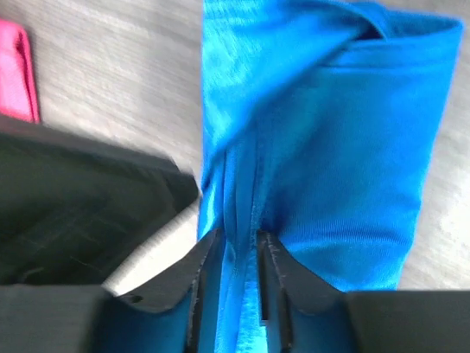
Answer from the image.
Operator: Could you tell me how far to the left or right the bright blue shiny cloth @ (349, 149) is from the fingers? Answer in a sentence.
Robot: The lateral shift required before the jaws line up with the bright blue shiny cloth @ (349, 149) is 1.6 inches right.
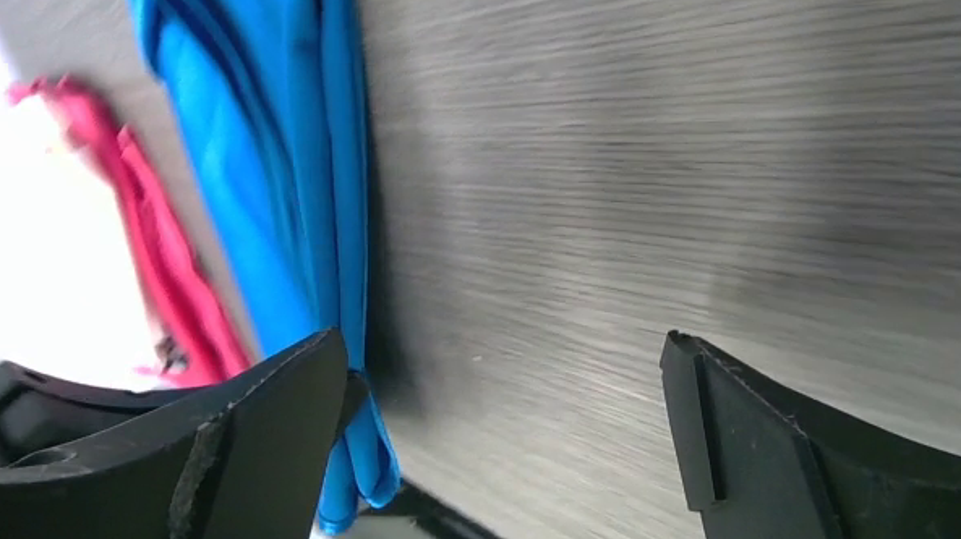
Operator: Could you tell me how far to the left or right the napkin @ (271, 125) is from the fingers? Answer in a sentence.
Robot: The lateral shift required before the jaws line up with the napkin @ (271, 125) is 3.9 inches left.
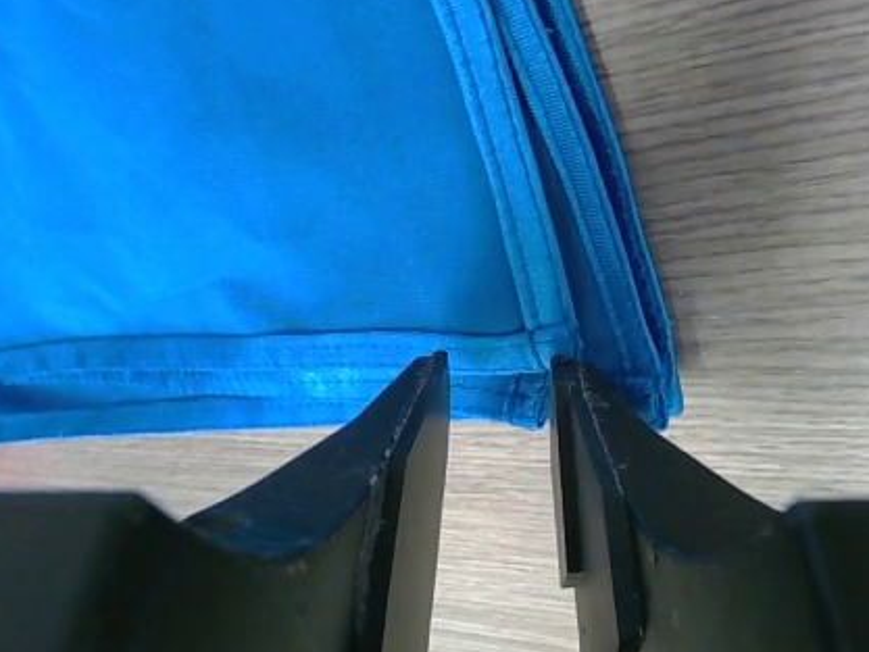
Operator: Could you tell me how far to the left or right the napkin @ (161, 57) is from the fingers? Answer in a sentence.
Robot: The lateral shift required before the jaws line up with the napkin @ (161, 57) is 2.5 inches left.
